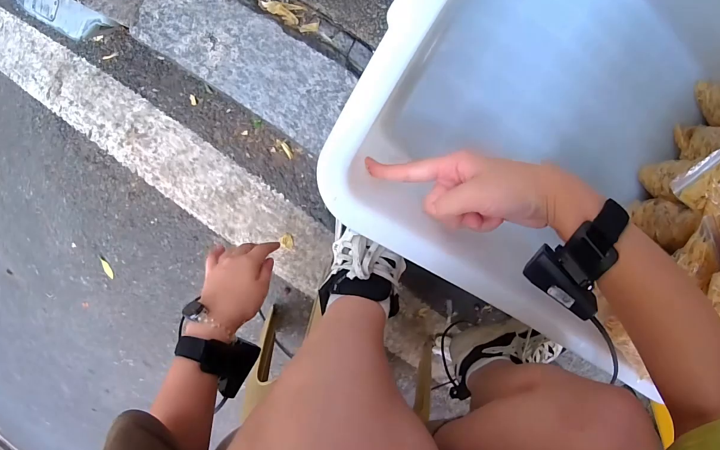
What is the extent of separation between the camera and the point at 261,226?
2.182ft

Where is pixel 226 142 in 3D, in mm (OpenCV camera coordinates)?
(-228, -149, 596)

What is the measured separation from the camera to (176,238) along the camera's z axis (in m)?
0.69

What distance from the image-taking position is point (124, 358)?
3.008ft

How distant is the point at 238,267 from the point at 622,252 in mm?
379

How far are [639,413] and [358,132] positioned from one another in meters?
0.27

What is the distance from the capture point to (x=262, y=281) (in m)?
0.41

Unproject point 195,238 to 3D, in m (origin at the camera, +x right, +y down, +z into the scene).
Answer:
(-0.333, 0.020, 0.693)

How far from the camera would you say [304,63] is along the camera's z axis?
38.4 cm

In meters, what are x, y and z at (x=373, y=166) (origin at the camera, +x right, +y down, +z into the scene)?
(0.011, -0.049, 0.304)

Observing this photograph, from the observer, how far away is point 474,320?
2.378ft

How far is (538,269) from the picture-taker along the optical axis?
0.27 meters

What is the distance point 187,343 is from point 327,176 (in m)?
0.23

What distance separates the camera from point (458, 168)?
271mm

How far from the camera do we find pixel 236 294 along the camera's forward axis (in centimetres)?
37.3
